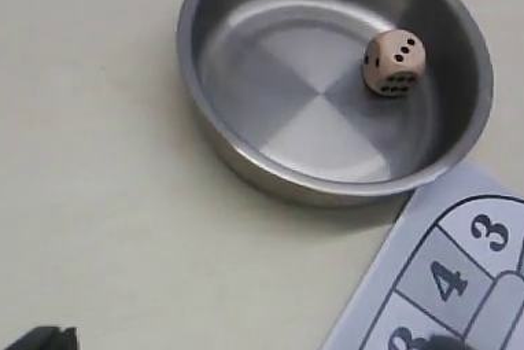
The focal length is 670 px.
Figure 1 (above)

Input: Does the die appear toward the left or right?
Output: right
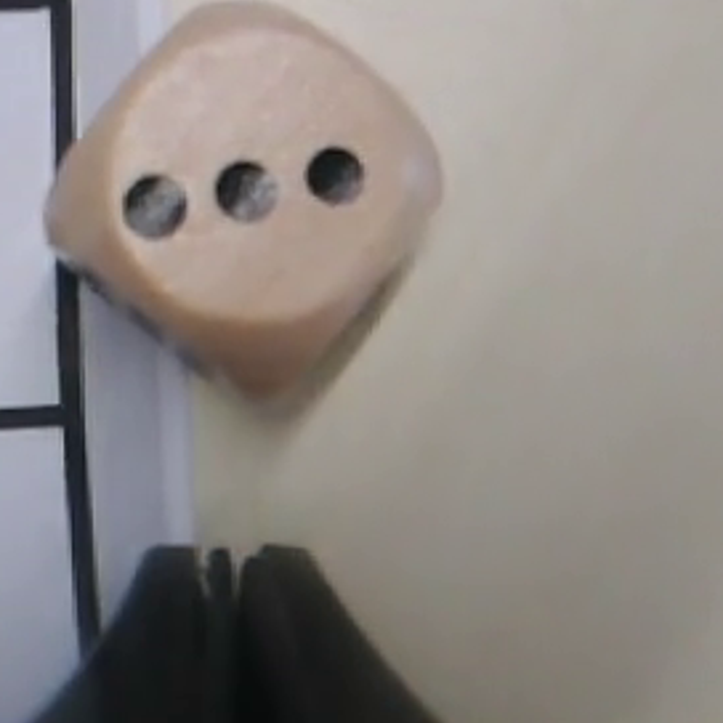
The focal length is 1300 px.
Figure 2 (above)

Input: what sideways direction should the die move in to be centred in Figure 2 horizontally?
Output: right
